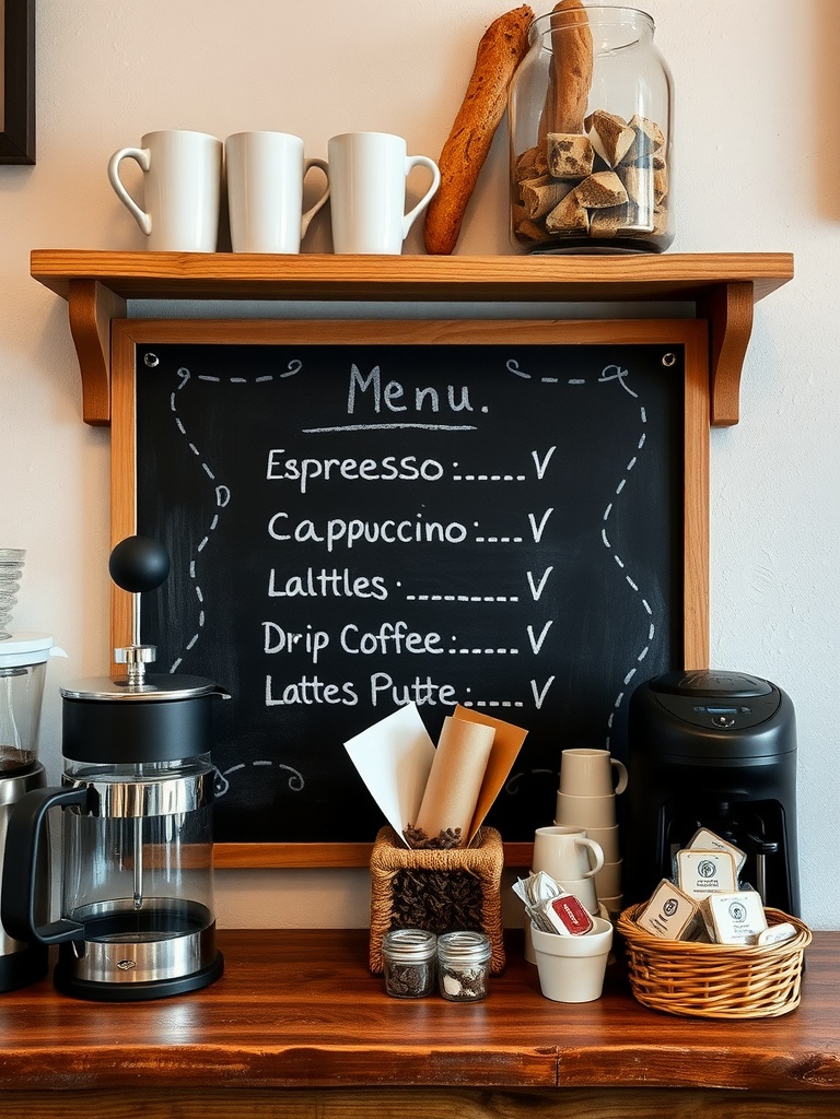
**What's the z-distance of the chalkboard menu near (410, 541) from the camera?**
149.6cm

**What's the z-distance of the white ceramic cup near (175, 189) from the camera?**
139.0cm

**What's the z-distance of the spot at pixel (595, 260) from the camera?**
138.6cm

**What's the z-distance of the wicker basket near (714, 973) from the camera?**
127.4cm

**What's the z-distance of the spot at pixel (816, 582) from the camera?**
151.1cm

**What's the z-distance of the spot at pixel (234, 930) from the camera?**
149.6cm

